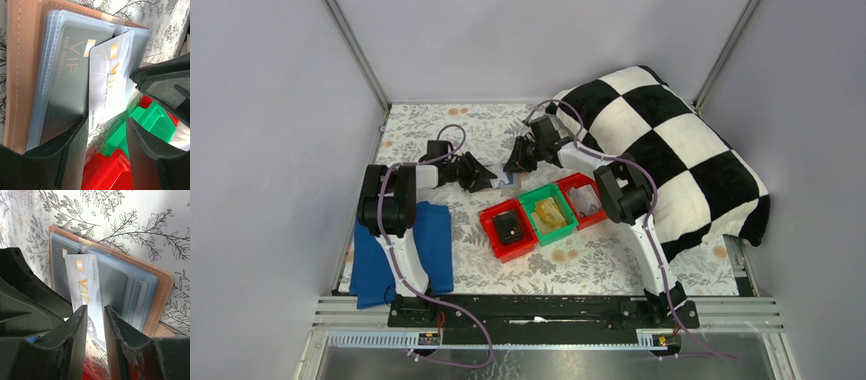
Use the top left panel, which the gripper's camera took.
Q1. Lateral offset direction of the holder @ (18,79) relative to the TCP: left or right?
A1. Left.

